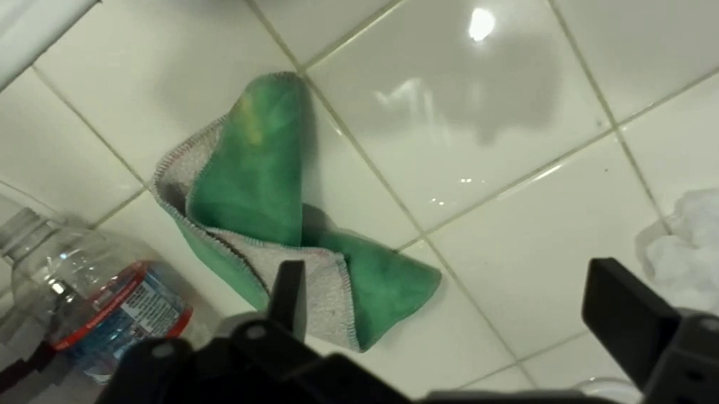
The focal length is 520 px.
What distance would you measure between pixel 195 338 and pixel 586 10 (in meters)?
0.26

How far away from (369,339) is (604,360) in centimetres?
15.2

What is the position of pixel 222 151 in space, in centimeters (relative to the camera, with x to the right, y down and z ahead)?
(-6.9, -2.5, 26.4)

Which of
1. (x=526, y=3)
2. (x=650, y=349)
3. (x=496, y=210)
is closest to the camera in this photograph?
(x=650, y=349)

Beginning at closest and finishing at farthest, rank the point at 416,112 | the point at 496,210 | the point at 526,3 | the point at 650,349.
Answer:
the point at 650,349
the point at 526,3
the point at 416,112
the point at 496,210

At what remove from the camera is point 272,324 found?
0.385 feet

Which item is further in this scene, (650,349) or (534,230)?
(534,230)

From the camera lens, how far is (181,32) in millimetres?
252

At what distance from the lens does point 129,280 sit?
0.27 metres

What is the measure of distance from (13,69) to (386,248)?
218 mm

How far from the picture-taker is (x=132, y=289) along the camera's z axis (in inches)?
10.71

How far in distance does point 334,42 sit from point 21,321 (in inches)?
8.90

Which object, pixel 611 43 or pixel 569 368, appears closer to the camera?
pixel 611 43

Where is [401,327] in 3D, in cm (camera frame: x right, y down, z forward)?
(2.6, 7.8, 32.5)

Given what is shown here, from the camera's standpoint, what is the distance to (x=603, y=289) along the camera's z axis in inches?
5.90

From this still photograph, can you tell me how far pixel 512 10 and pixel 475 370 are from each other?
219 mm

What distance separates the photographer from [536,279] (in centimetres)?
30.3

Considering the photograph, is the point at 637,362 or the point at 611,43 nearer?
the point at 637,362

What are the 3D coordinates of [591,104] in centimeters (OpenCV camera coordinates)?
(11.3, -4.7, 25.7)

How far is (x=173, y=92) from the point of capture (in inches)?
10.45

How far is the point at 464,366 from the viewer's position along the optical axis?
13.24 inches

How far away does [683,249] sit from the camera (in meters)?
0.27
